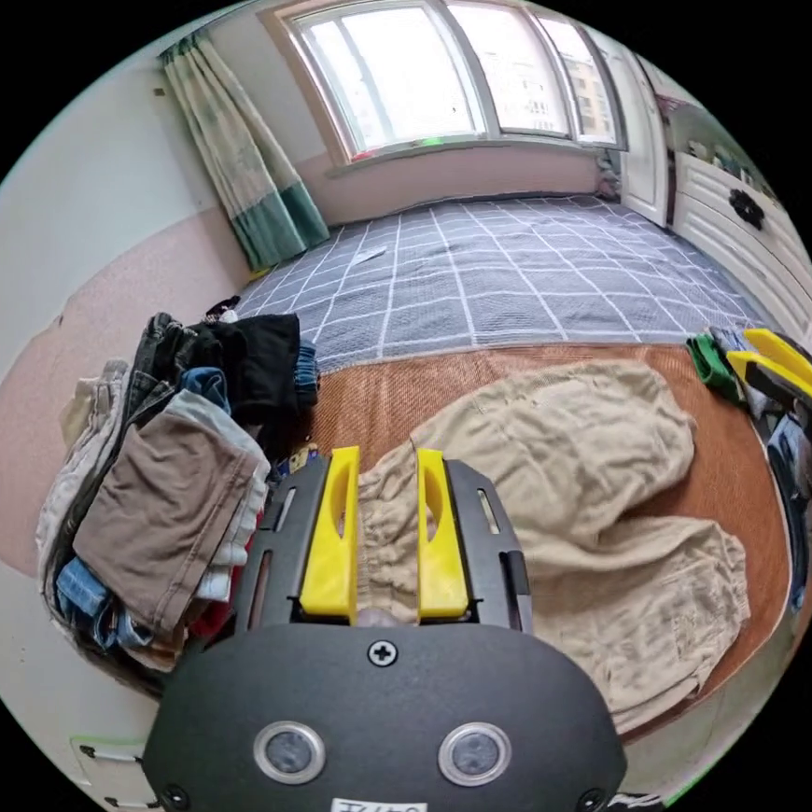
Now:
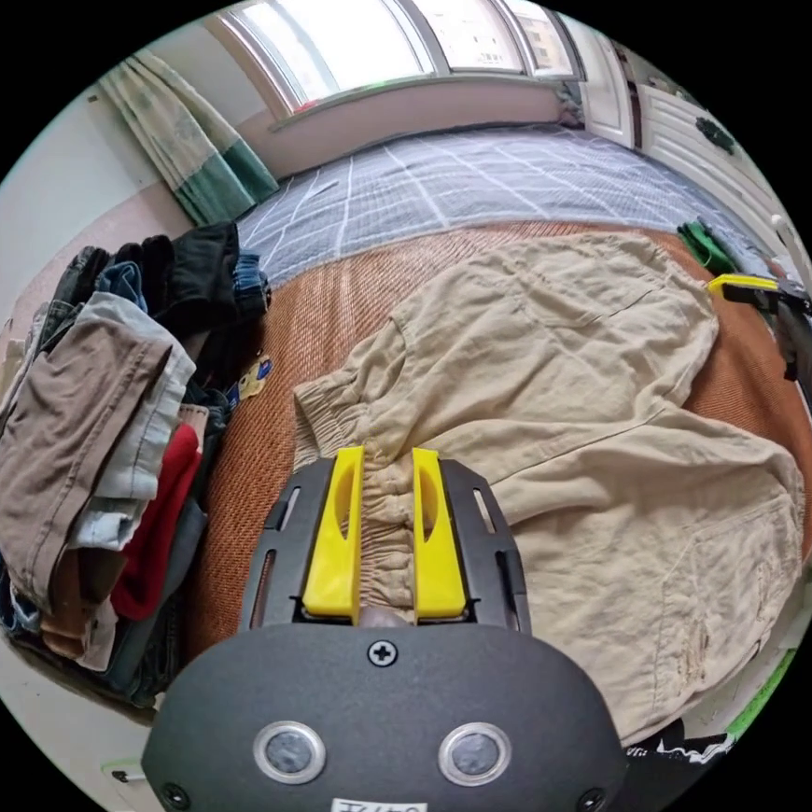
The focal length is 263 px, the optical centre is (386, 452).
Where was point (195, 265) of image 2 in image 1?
[265, 363]
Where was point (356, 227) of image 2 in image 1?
[397, 323]
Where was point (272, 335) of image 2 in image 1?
[320, 425]
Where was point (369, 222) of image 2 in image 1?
[409, 320]
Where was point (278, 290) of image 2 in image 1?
[326, 378]
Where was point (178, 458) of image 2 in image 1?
hidden
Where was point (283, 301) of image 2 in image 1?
[331, 393]
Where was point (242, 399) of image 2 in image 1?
[292, 477]
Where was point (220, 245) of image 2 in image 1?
[287, 344]
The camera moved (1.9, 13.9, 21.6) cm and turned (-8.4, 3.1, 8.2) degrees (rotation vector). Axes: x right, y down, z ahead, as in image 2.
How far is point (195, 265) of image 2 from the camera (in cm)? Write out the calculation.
In image 1: (265, 363)
Lens distortion: too large to triangulate
Estimated depth ≈ 42.3 cm
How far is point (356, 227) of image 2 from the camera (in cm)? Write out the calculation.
In image 1: (397, 323)
Lens distortion: too large to triangulate
Estimated depth ≈ 80.4 cm
